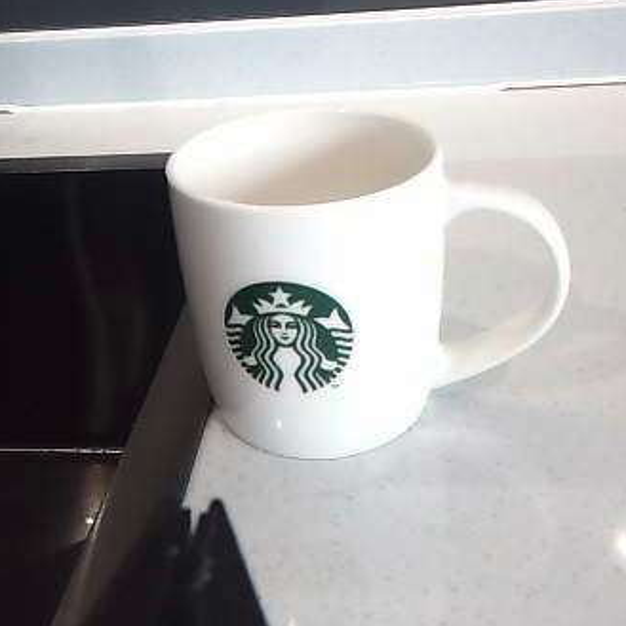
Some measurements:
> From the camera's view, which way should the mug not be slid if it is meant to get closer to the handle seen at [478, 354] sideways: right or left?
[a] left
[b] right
a
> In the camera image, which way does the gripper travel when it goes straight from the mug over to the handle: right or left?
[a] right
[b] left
a
